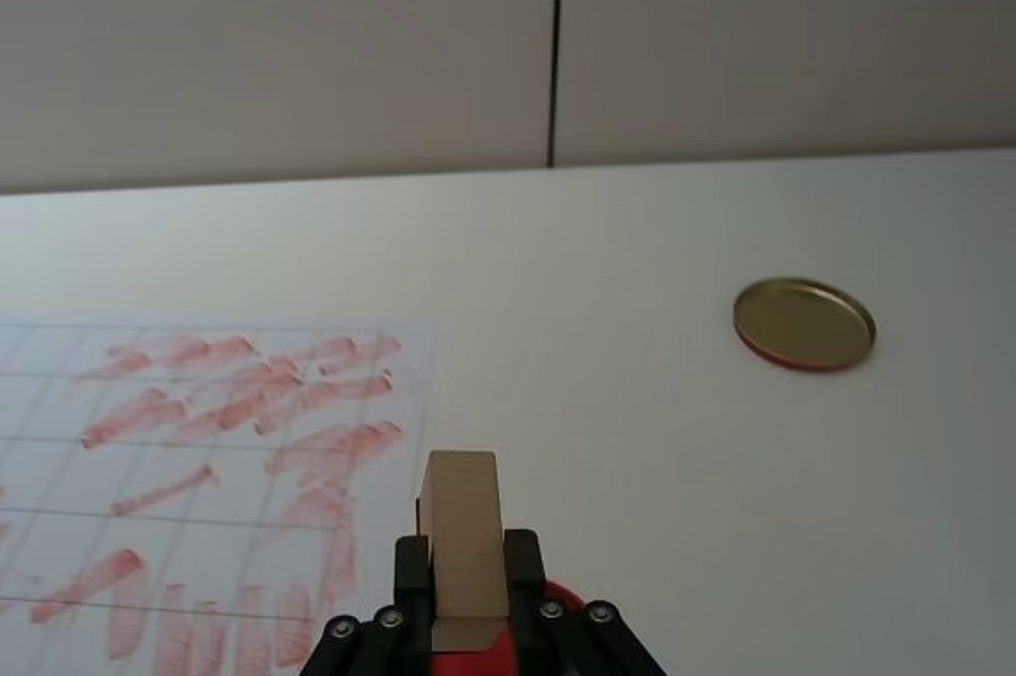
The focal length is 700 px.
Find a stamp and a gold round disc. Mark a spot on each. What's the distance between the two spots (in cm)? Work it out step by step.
Stamp: at (464, 538), depth ≈ 17.0 cm
Gold round disc: at (804, 324), depth ≈ 36.0 cm
Offset in the image plane ≈ 19.3 cm
Depth offset = 36.0 - 17.0 = 19.0 cm
Straight-line distance = √(offset in the image plane² + depth offset²) = √(19.3² + 19.0²) = 27.1 cm
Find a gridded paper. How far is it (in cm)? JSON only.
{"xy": [151, 466], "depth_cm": 32.0}
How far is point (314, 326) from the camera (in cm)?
38.1
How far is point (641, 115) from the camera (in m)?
0.455
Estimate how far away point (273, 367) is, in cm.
36.1
